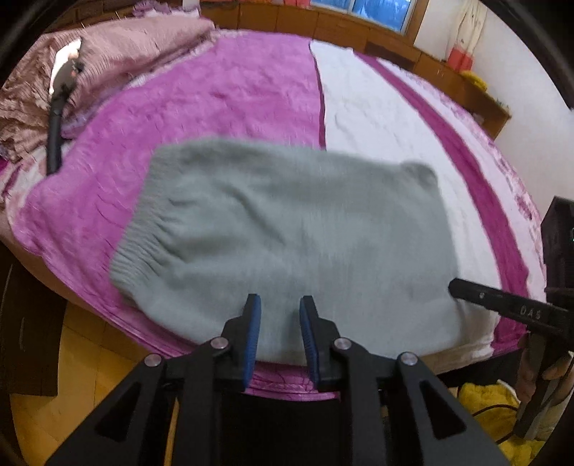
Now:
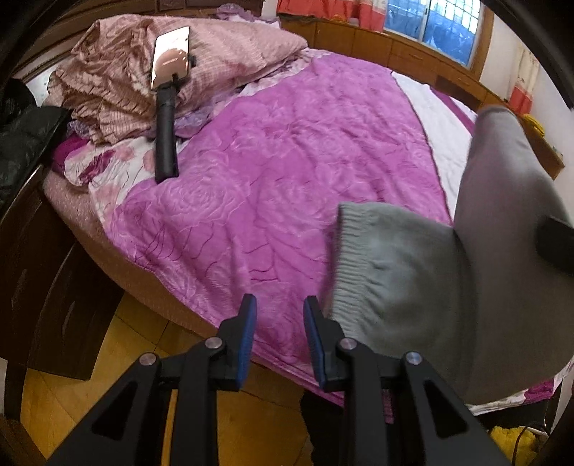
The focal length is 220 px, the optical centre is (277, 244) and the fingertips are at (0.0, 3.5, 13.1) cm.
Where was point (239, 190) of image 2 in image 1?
[92, 170]
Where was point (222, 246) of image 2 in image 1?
[68, 216]
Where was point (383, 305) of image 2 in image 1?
[174, 242]
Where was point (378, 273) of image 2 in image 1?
[177, 208]
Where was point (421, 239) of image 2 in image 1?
[254, 168]
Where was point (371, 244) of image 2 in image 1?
[180, 181]
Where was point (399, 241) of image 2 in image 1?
[223, 173]
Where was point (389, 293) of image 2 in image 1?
[186, 229]
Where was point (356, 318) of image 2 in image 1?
[142, 258]
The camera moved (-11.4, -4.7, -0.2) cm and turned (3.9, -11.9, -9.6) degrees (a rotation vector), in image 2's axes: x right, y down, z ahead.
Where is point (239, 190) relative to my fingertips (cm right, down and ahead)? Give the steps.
Match in image 1: (92, 170)
Lens distortion: too large to triangulate
Depth by eye ≈ 21.5 cm
Right of the camera ≈ -3.8 cm
Down from the camera ≈ -5.5 cm
From the fingertips = (right, down, depth) - fingertips = (-3.8, -5.5, 21.5) - (0.0, 3.5, 13.1) = (-3.8, -9.0, 8.4) cm
Between the fingers? no
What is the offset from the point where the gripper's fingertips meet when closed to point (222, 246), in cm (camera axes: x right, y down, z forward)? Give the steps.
Match in image 1: (68, 216)
Lens distortion: too large to triangulate
Depth by eye ≈ 17.6 cm
Right of the camera = (x - centre x) × depth / focal length = (222 - 277) × 17.6 / 220 = -4.4 cm
Down from the camera = (y - centre y) × depth / focal length = (246 - 244) × 17.6 / 220 = 0.2 cm
From the fingertips = (right, down, depth) - fingertips = (-4.4, 0.2, 17.6) - (0.0, 3.5, 13.1) = (-4.4, -3.3, 4.5) cm
Between the fingers? no
